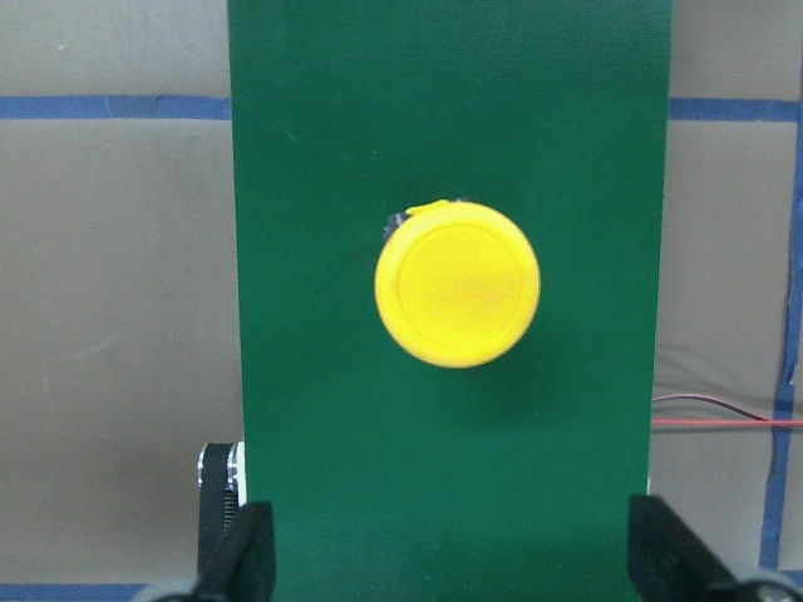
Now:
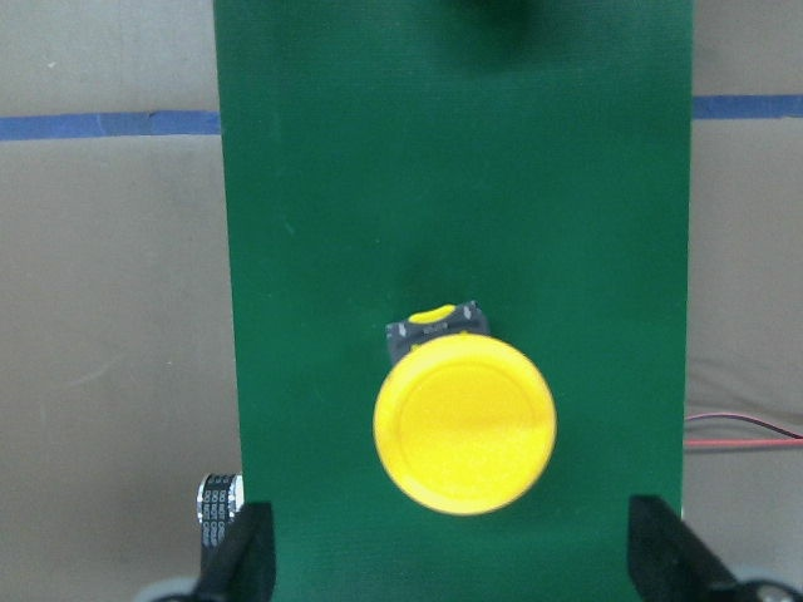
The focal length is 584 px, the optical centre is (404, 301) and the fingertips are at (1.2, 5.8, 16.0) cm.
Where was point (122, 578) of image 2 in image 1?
[121, 543]
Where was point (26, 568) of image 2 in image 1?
[27, 534]
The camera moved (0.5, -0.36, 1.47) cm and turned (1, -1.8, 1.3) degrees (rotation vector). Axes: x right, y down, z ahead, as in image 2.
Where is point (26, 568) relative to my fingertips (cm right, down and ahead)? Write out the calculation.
Same point in image 1: (27, 534)
Lens distortion: small
Without the rotation = (27, 534) rotated by (-1, 1.8, -1.3) degrees = (55, 549)
Shift in x = 55 - 26 = 29 px
Pixels from centre = 55 - 404 = -349 px
Depth = (focal length × move right - pixels from centre × move ahead) / shift = (584 × 0.5 - (-349) × 1.47) / 29 = (292 - (-513.03)) / 29 = 805.03 / 29 = 27.8 cm
Right of the camera ≈ -18.1 cm
Down from the camera ≈ 12.9 cm
Offset = (right, down, depth) - fingertips = (-18.1, 12.9, 27.8) - (1.2, 5.8, 16.0) = (-19.3, 7.1, 11.8) cm
If I closed now, would that point be between the fingertips? no
